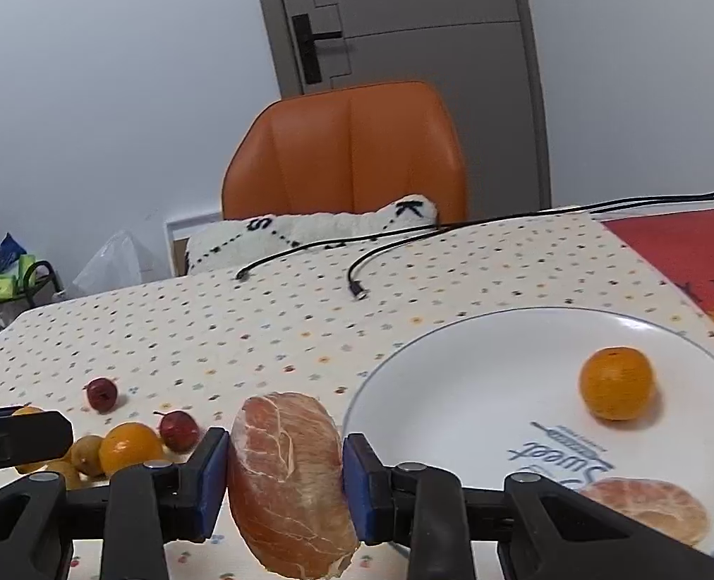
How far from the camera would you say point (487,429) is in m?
Approx. 0.276 metres.

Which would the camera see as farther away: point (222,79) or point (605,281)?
Point (222,79).

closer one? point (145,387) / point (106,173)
Point (145,387).

